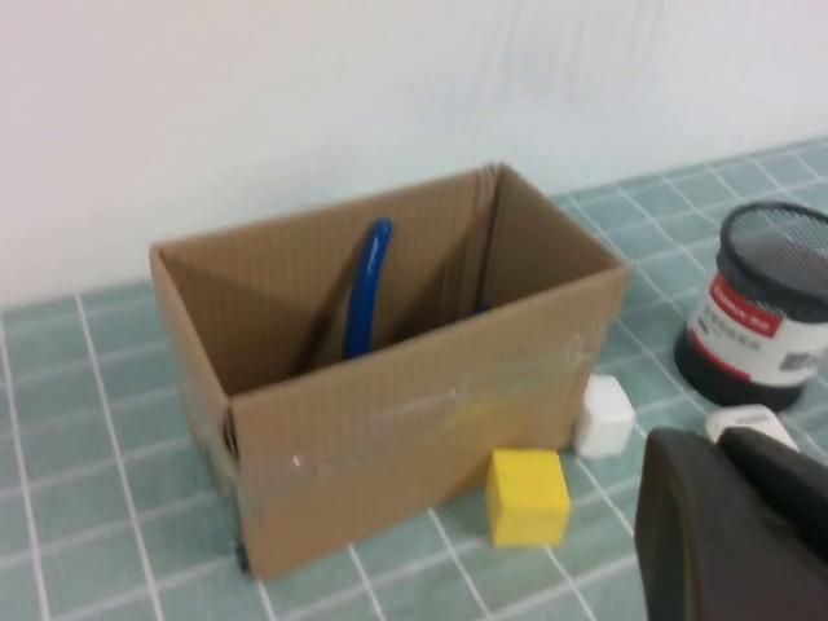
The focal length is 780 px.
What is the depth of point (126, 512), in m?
0.416
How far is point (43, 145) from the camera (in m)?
0.468
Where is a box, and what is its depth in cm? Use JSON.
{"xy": [326, 449], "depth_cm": 34.0}
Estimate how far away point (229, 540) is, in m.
0.408
